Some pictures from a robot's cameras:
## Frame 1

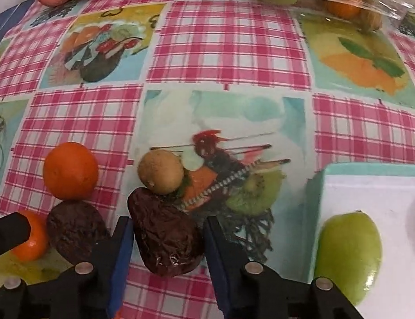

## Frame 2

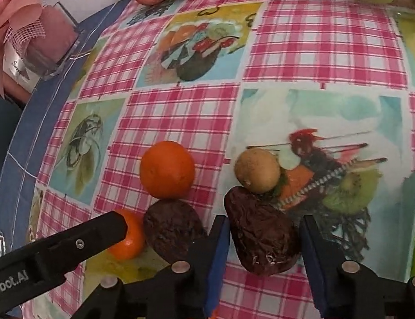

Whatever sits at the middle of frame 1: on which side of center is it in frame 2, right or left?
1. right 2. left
1

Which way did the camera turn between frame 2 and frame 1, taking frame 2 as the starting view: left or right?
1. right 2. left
1

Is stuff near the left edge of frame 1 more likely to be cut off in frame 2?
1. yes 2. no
2

